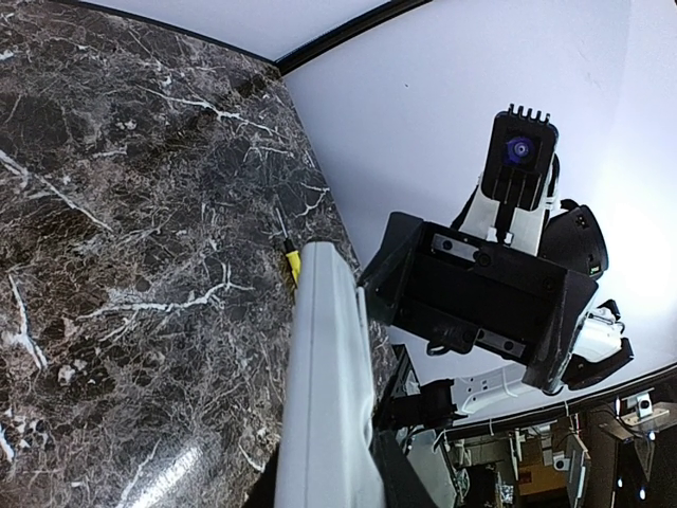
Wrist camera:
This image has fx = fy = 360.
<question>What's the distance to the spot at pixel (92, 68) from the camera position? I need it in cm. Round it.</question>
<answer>Approximately 29 cm.</answer>
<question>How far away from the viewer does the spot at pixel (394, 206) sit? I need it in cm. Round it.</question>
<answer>Approximately 78 cm.</answer>
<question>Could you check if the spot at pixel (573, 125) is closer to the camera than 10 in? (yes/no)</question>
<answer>No.</answer>
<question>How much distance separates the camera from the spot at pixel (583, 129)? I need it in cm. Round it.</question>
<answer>Approximately 59 cm.</answer>
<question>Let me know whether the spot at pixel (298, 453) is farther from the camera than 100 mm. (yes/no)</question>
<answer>No.</answer>
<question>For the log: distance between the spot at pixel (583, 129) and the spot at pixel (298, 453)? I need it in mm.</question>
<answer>Approximately 796 mm.</answer>
